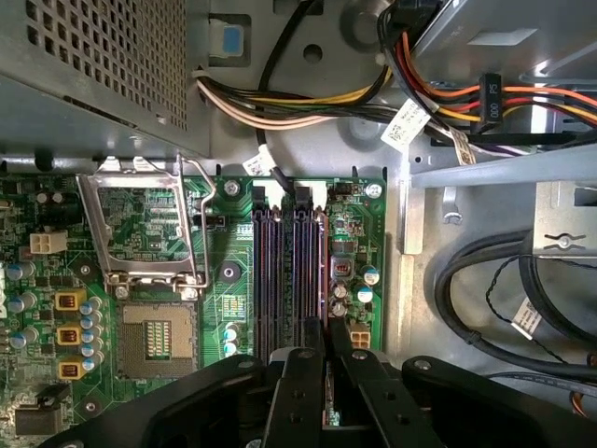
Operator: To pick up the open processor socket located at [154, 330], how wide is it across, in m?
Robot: Around 0.041 meters, I'd say.
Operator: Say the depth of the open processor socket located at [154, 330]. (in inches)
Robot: About 7.6 inches from the camera.
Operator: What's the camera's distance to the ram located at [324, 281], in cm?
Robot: Its depth is about 18.3 centimeters.
